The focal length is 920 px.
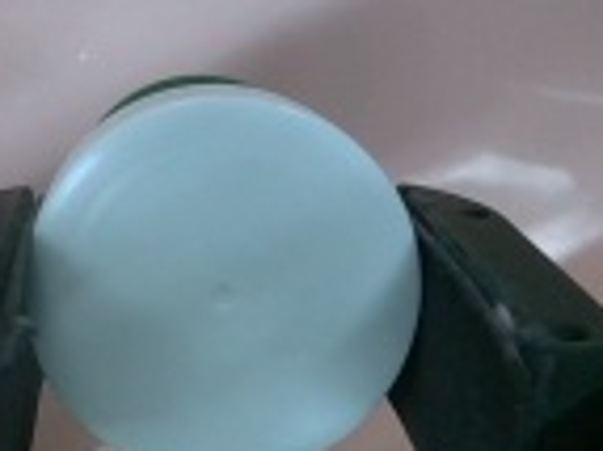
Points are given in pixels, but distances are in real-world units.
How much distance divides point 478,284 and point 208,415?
3.0cm

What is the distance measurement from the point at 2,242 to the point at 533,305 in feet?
0.163

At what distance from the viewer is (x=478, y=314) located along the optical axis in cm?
8.6

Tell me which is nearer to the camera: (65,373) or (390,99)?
(65,373)

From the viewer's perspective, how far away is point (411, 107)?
0.218 meters

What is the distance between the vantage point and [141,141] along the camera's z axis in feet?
0.294

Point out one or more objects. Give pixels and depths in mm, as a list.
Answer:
- small bottle (225,318): 94 mm

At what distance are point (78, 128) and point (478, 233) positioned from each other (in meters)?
0.123

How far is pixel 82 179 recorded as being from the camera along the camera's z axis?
90 millimetres

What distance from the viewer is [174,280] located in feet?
0.303

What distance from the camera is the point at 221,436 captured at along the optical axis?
3.78 inches

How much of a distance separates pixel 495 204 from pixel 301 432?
14.2 cm

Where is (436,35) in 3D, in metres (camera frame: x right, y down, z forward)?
(0.029, -0.043, 0.215)

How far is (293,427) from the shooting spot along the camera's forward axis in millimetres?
97

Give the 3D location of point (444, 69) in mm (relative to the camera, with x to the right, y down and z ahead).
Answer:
(31, -36, 218)

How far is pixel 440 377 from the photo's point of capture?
9.3cm

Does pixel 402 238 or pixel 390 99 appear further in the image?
pixel 390 99
